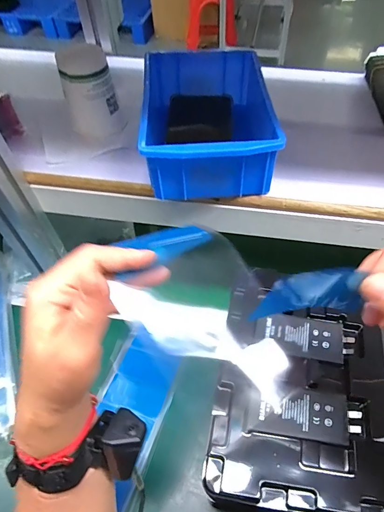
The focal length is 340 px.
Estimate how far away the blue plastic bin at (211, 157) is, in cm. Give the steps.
Endpoints: (213, 49), (213, 199)
Physical size: about 16.5 cm
Size in the image = 199 - 49 = 150 px
Distance = focal length * physical size / size in the image = 340 * 16.5 / 150 = 37.4 cm
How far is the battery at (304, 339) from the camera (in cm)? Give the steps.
Endpoints: (255, 330), (343, 344)
Physical size: about 8.6 cm
Size in the image = sqrt((343 - 255)^2 + (344 - 330)^2) = 89 px
Distance = focal length * physical size / size in the image = 340 * 8.6 / 89 = 32.9 cm
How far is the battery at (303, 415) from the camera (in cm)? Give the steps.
Endpoints: (247, 407), (347, 421)
Physical size: about 8.7 cm
Size in the image = sqrt((347 - 247)^2 + (421 - 407)^2) = 101 px
Distance = focal length * physical size / size in the image = 340 * 8.7 / 101 = 29.3 cm
